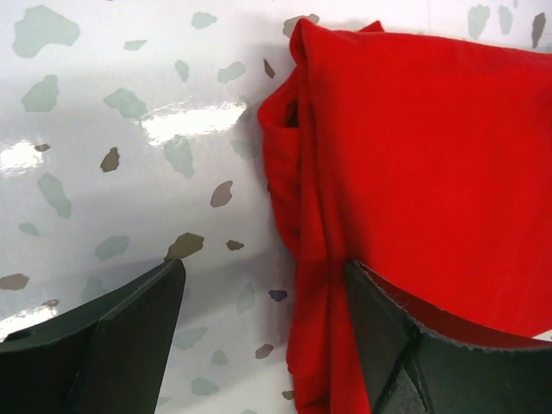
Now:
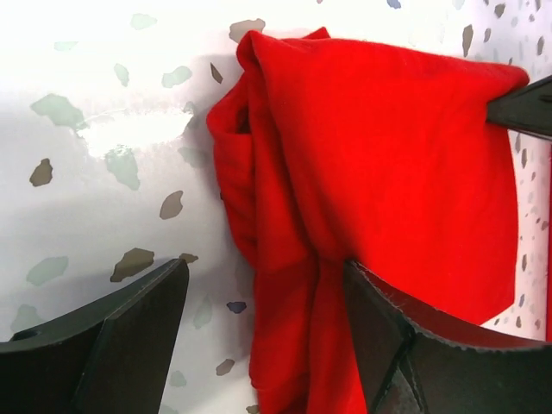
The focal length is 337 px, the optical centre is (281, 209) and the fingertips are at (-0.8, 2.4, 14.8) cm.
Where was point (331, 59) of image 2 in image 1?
[381, 52]
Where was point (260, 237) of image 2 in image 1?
[301, 229]
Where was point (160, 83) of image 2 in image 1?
[216, 78]
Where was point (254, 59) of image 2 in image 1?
[305, 55]
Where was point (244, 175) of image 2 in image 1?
[290, 168]
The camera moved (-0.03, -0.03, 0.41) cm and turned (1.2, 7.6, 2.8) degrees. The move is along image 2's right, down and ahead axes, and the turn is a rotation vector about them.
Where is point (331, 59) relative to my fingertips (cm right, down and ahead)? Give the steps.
In image 1: (381, 52)
Lens distortion: small
Corrected for the turn = (381, 52) rotated by (-1.2, -7.6, -2.8) degrees = (326, 61)
Disparity in x = 326 - 331 = -5 px, too small to triangulate
Depth ≈ 14.5 cm
Right of the camera = (x - centre x) · depth / focal length = (331 - 281) · 14.5 / 337 = 2.2 cm
Down from the camera = (y - centre y) · depth / focal length = (59 - 209) · 14.5 / 337 = -6.5 cm
From the fingertips = (right, down, depth) - fingertips = (2.2, -6.5, 14.5) - (-0.8, 2.4, 14.8) = (3.0, -8.9, -0.3) cm
Between the fingers? no
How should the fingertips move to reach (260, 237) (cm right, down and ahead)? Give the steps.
In image 1: (301, 229)
Lens distortion: small
Corrected for the turn = (301, 229) rotated by (-1.2, -7.6, -2.8) degrees = (257, 236)
Disparity in x = 257 - 260 = -3 px, too small to triangulate
Depth ≈ 14.5 cm
Right of the camera = (x - centre x) · depth / focal length = (260 - 281) · 14.5 / 337 = -0.9 cm
Down from the camera = (y - centre y) · depth / focal length = (237 - 209) · 14.5 / 337 = 1.2 cm
From the fingertips = (right, down, depth) - fingertips = (-0.9, 1.2, 14.5) - (-0.8, 2.4, 14.8) = (-0.1, -1.2, -0.3) cm
Between the fingers? maybe
